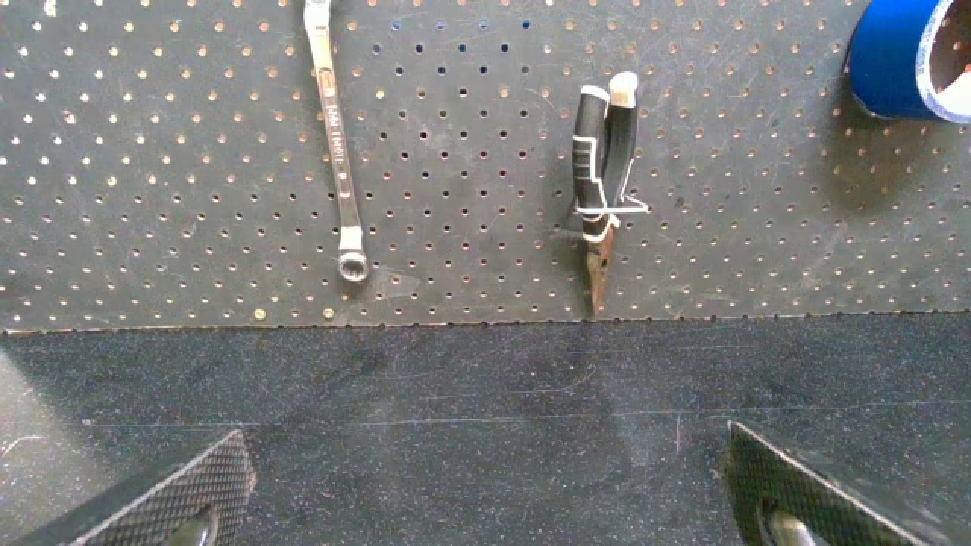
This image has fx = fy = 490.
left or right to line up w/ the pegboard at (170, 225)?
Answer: left
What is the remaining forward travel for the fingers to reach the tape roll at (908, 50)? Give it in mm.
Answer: 241 mm
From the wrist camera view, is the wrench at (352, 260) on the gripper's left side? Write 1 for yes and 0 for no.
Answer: 1
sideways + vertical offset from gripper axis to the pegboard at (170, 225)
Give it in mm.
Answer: 228 mm to the left, 47 mm down
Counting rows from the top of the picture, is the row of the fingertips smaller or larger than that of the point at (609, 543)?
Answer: smaller
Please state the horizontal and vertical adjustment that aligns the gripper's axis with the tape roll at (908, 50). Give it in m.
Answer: 0.223 m to the right, 0.064 m up
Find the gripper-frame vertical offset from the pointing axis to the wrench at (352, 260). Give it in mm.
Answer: 70 mm down
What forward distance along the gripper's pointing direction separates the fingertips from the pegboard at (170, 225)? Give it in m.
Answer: 0.235 m
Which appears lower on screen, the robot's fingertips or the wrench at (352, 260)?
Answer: the robot's fingertips
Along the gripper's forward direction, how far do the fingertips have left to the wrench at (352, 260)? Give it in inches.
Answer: 9.2 in
